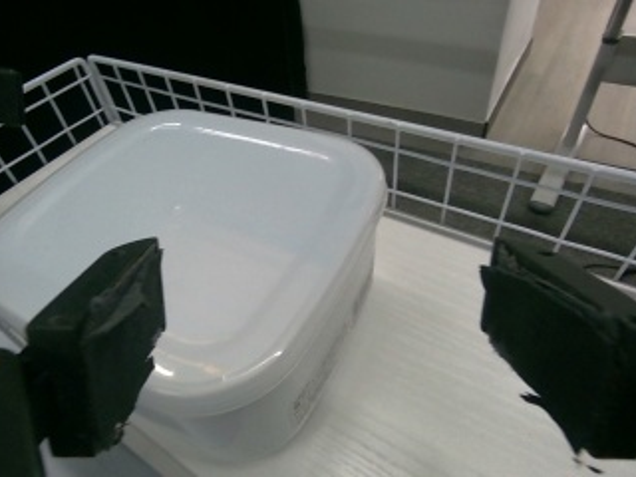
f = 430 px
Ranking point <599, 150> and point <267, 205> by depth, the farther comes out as point <599, 150>.
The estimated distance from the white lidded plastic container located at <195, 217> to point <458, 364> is 11.2 centimetres.
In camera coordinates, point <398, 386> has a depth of 16.3 centimetres.
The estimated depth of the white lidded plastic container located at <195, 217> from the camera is 15.1 centimetres.
